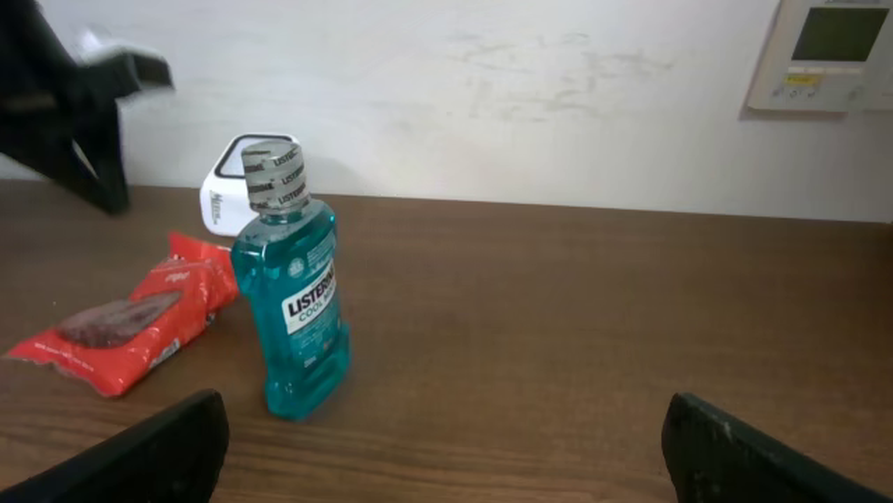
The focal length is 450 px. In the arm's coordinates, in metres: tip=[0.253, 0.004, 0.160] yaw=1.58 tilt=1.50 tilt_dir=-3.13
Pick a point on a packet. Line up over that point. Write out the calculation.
Packet: at (122, 336)
Going straight down, the gripper lands: below the picture
Gap right in the picture ≈ -0.228 m
Gap up in the picture ≈ 0.185 m
Picture right, in the arm's axes = (cos(yaw), sin(yaw)) = (cos(1.58), sin(1.58)) = (-0.009, 1.000)
Picture up, in the arm's axes = (-sin(yaw), cos(yaw)) = (-1.000, -0.009)
Move = gap right * picture right + gap up * picture up = -0.228 * (-0.009, 1.000) + 0.185 * (-1.000, -0.009) = (-0.183, -0.230) m
New position = tip + move = (0.253, 0.004) + (-0.183, -0.230) = (0.070, -0.226) m
Distance to move = sqrt((-0.183)^2 + (-0.230)^2) = 0.294 m
Lined up to begin with (within 0.02 m)? 0.294 >= 0.02, so no
